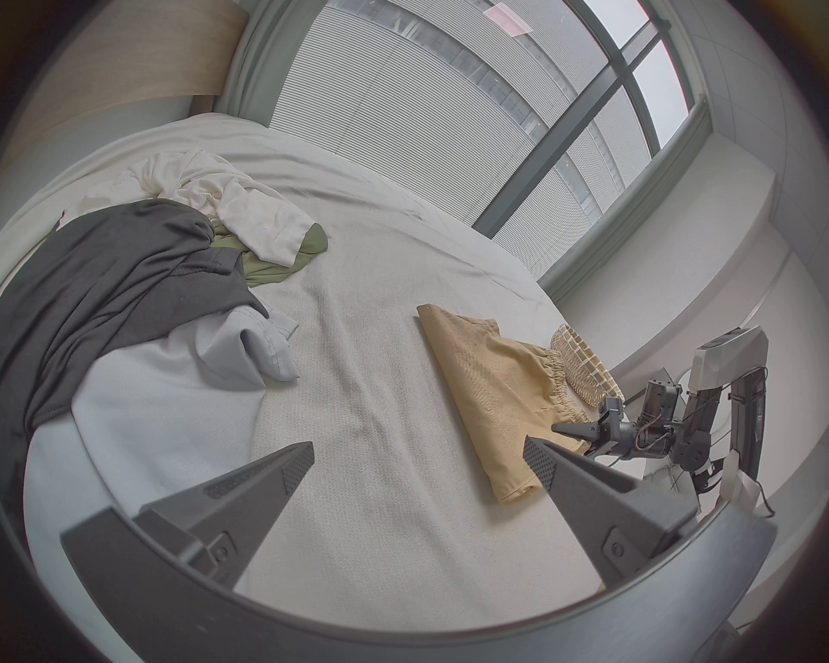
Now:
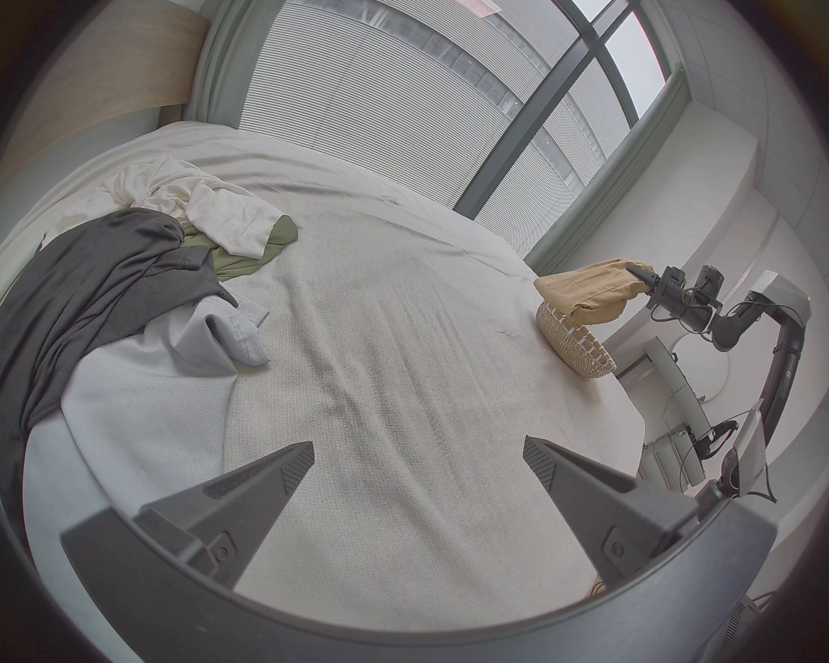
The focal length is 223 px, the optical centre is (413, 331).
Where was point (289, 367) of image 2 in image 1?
[317, 385]
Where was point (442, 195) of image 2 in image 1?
[462, 212]
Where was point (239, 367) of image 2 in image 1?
[268, 382]
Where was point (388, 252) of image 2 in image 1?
[413, 269]
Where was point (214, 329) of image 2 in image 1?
[247, 343]
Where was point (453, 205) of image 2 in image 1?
[473, 223]
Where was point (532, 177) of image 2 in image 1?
[552, 200]
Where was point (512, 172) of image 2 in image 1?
[532, 194]
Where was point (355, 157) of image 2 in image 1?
[381, 167]
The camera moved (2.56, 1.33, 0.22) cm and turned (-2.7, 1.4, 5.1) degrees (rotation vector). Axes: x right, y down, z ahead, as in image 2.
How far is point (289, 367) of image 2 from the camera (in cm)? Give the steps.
Same point in image 1: (317, 385)
Lens distortion: too large to triangulate
Depth ~ 18.0 cm
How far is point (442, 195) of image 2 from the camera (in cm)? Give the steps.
Same point in image 1: (462, 212)
Lens distortion: too large to triangulate
Depth ~ 125.6 cm
